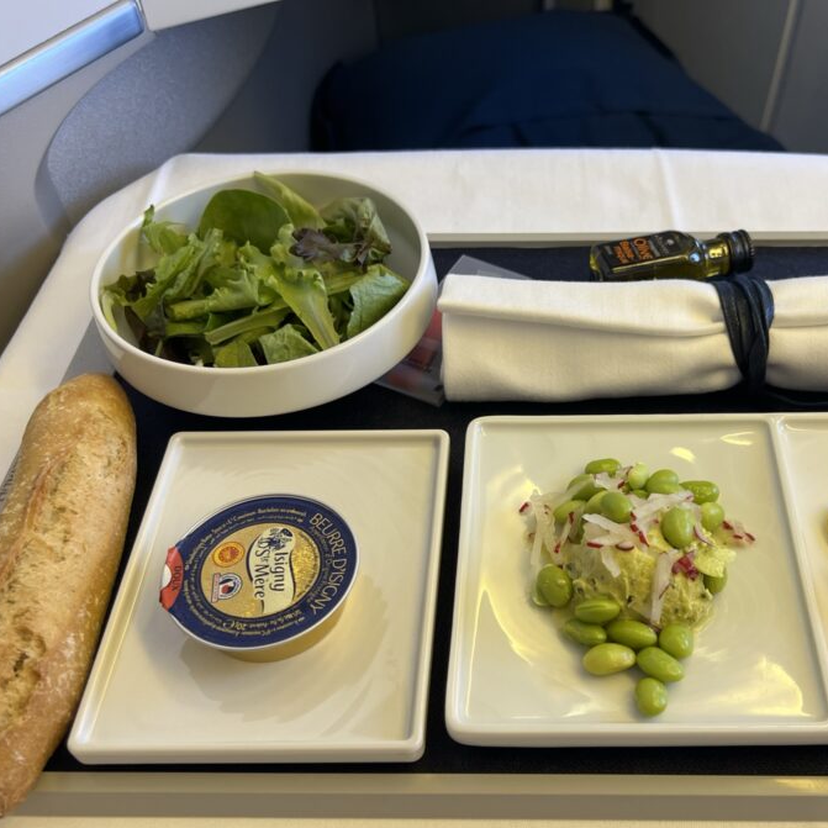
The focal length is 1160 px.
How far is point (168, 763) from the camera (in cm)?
31.7
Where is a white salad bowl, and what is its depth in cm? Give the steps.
Pixel: (279, 375)
Edges: (107, 346), (433, 286)
Size in pixels = sqrt((433 - 107)^2 + (346 - 286)^2) = 331 px
True size: about 10.8 cm
Depth = focal length * true size / size in pixels = 1160 * 10.8 / 331 = 37.8 cm
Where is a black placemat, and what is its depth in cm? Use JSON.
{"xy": [455, 422], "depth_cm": 40.3}
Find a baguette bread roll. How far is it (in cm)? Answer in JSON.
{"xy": [41, 591], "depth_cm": 33.2}
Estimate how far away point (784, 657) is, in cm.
32.7
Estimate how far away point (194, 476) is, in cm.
37.8
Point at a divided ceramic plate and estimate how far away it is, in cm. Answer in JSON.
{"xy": [768, 595], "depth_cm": 34.1}
